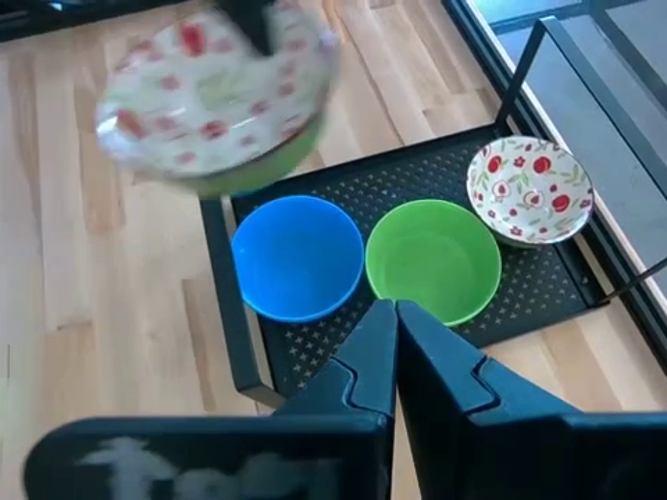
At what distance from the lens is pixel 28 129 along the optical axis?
1.821 ft

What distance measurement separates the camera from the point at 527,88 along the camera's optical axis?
20.34 inches

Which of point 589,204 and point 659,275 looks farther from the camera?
point 659,275

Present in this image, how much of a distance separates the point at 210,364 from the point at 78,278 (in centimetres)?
16.9

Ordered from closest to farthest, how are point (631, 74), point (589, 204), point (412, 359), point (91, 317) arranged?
point (412, 359)
point (589, 204)
point (91, 317)
point (631, 74)

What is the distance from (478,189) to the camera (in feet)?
1.47

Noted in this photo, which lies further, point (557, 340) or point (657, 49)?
point (657, 49)

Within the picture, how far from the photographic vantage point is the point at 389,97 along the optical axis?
0.55 meters

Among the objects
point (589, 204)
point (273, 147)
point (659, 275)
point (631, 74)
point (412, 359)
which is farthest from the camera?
point (631, 74)

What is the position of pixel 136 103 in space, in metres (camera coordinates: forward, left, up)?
(0.244, 0.103, 0.077)

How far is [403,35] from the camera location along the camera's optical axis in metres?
0.59

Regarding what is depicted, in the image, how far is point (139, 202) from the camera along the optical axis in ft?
1.65

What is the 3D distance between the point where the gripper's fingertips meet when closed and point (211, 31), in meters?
0.22

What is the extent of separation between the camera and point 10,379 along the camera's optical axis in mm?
429

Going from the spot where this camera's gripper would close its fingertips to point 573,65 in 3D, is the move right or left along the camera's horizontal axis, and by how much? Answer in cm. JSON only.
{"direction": "right", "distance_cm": 17.8}

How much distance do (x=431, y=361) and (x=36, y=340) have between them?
1.567 feet

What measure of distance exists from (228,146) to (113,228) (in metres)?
0.29

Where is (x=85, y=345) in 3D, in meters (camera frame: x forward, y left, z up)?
(0.439, 0.233, -0.090)

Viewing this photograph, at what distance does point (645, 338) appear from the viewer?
0.40m

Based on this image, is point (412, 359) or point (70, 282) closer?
point (412, 359)

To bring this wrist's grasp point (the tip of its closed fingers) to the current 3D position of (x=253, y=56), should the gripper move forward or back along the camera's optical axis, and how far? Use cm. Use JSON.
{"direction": "forward", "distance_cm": 15.0}

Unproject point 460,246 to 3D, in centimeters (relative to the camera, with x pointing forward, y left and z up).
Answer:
(43.5, -12.4, 0.3)

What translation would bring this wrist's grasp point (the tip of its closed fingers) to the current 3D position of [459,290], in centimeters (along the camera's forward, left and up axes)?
(31.4, -10.2, -2.1)

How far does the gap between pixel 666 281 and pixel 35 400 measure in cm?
151.8

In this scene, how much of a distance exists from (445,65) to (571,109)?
49.21 inches

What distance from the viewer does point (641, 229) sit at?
134.7cm

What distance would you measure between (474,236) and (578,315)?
0.413ft
